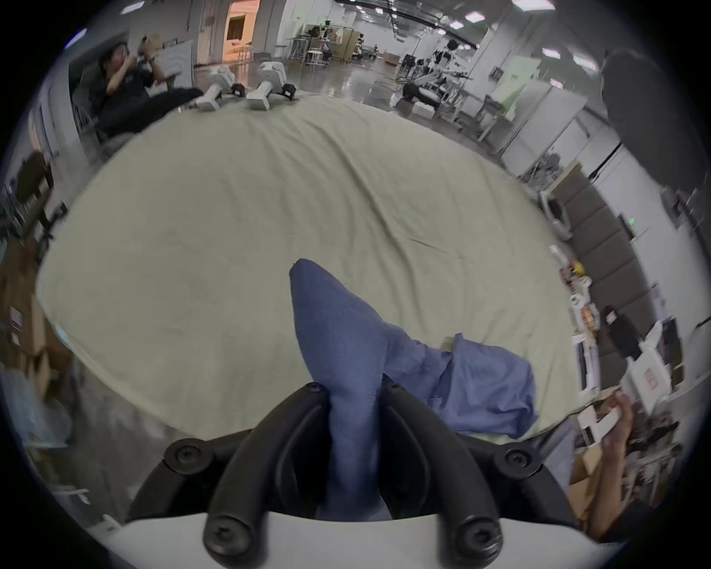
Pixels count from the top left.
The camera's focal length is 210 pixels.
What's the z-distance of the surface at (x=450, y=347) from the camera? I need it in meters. 0.294 m
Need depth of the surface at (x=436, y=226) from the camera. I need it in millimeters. 409 mm
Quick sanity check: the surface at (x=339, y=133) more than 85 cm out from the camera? no
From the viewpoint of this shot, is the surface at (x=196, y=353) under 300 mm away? yes
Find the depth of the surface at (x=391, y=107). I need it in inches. 91.7 in
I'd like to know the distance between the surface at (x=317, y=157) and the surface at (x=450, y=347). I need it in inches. 18.3 in
